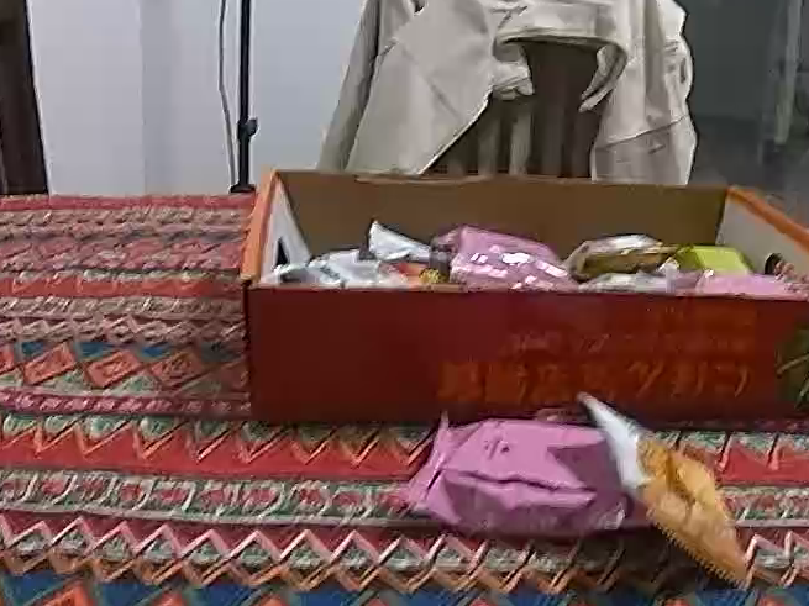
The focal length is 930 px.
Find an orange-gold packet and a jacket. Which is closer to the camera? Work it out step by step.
Orange-gold packet: at (676, 493), depth: about 32.9 cm
Jacket: at (509, 79), depth: about 137.0 cm
Comparison: 32.9 < 137.0
Closer: orange-gold packet
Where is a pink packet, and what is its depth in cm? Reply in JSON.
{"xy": [515, 480], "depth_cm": 35.1}
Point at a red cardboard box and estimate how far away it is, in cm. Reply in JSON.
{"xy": [558, 351], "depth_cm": 41.8}
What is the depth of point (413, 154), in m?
1.376
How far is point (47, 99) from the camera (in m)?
1.362
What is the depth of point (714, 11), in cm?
246.0
